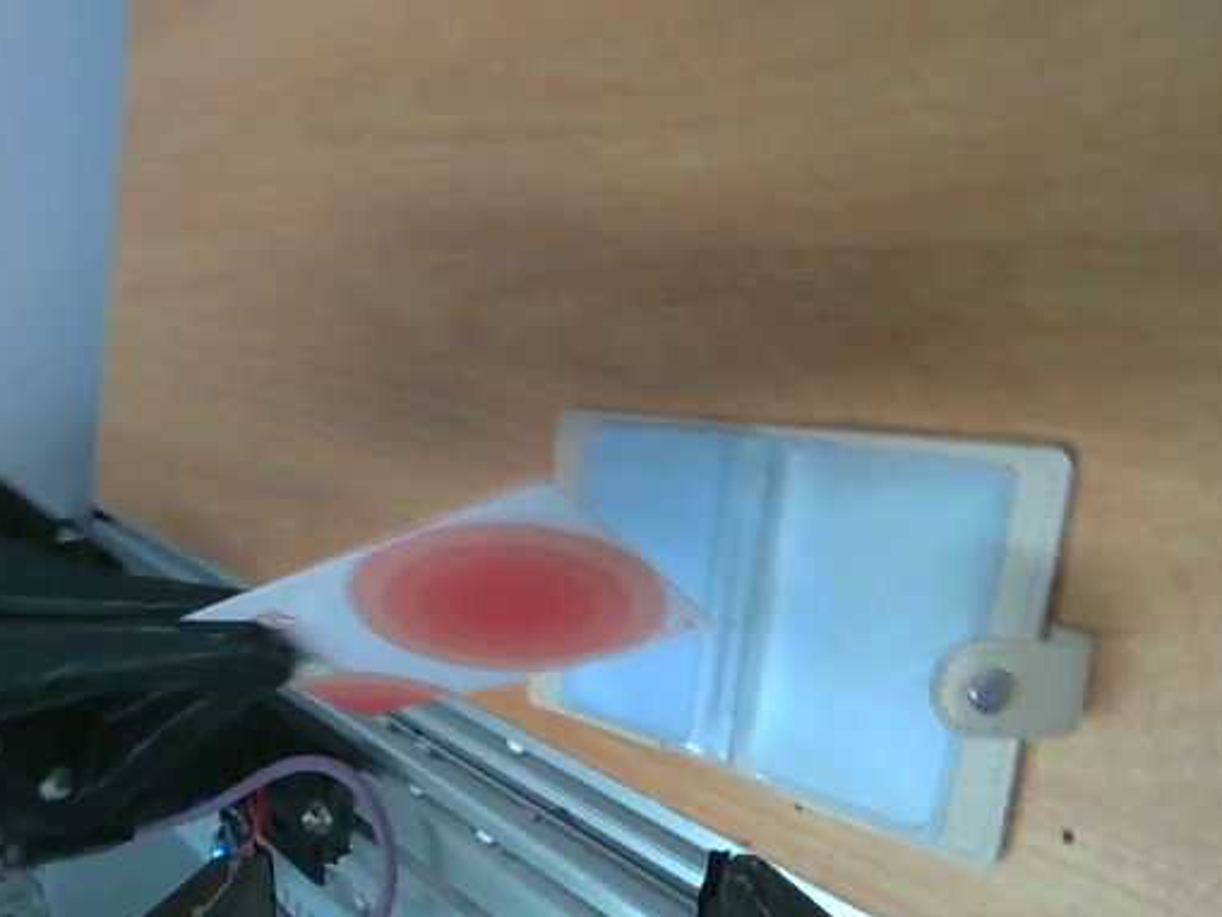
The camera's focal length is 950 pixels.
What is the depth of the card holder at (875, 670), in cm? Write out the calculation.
True size ≈ 10.1 cm
Opposite edges: (796, 797), (836, 432)
Apparent size = √((836 − 796)² + (797 − 432)²) = 367 px
Distance from the camera = focal length × true size ÷ apparent size = 950 × 10.1 ÷ 367 = 26.1 cm
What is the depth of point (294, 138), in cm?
44.7
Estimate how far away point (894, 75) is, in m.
0.242
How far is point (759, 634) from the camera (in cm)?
27.0
